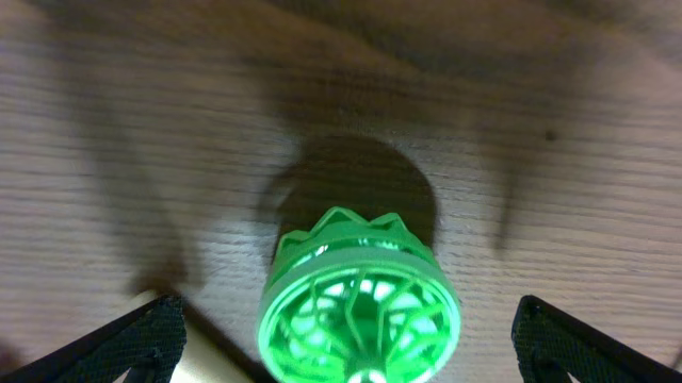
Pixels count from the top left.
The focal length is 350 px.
Measured sideways from the fingers, the position of the green ribbed plastic toy is 0.2 in right.
